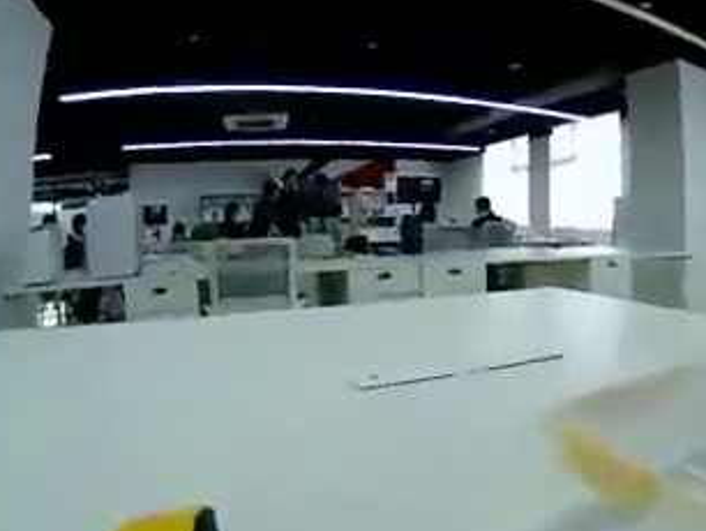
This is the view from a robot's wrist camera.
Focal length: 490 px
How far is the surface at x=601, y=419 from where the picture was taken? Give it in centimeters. I'd estimate 27.1 centimeters.
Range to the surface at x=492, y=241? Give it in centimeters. Looks like 450.0 centimeters.
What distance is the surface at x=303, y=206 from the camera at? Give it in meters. I'd estimate 6.121 meters.
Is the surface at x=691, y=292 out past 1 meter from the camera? yes
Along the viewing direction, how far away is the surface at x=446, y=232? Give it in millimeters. The camera is 4237 millimeters from the surface at x=446, y=232.
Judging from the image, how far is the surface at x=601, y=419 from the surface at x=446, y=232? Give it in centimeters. 404.1 centimeters
